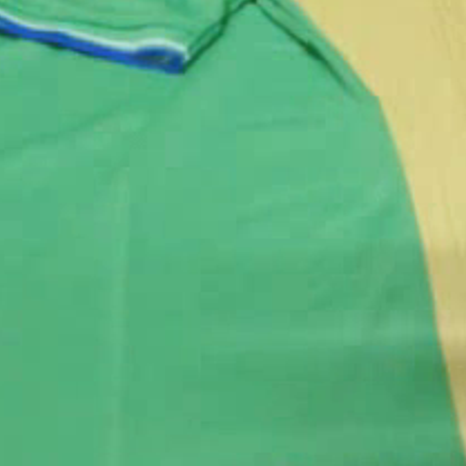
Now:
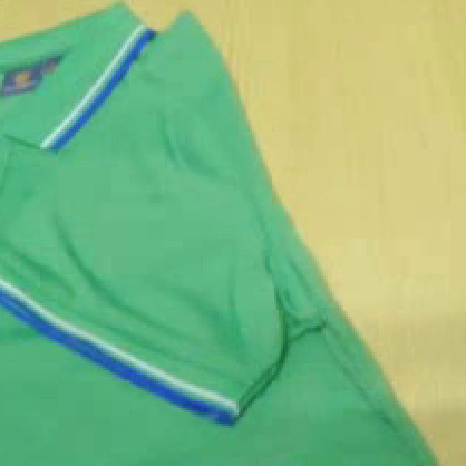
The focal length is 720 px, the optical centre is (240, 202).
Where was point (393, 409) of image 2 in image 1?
[322, 55]
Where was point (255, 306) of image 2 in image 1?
[203, 4]
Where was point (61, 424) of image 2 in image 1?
[37, 104]
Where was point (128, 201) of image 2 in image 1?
out of view
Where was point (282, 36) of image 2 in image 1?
out of view
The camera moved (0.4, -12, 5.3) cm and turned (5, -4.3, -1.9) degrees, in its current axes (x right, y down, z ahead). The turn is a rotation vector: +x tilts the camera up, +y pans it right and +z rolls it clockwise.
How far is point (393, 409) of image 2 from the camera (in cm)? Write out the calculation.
Match in image 1: (322, 55)
Lens distortion: too large to triangulate
Depth by eye ≈ 23.1 cm
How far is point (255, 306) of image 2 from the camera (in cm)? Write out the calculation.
Match in image 1: (203, 4)
Lens distortion: too large to triangulate
Depth by eye ≈ 27.3 cm
